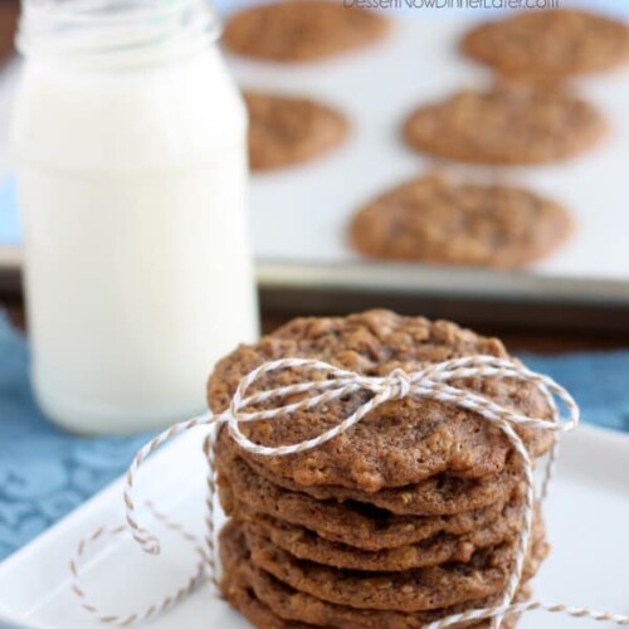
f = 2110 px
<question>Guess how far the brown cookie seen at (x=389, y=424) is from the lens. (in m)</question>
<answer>Its depth is about 0.448 metres.</answer>
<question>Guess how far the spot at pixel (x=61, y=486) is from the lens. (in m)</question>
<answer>Its depth is about 0.556 metres.</answer>
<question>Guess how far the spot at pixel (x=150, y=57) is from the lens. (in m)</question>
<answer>Its depth is about 0.556 metres.</answer>
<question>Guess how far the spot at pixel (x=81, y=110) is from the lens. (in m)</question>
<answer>Its depth is about 0.555 metres.</answer>
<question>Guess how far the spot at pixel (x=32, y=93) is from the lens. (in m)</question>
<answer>Its depth is about 0.565 metres.</answer>
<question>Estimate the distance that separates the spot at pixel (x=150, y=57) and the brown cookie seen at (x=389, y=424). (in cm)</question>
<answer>The distance is about 15.3 centimetres.</answer>
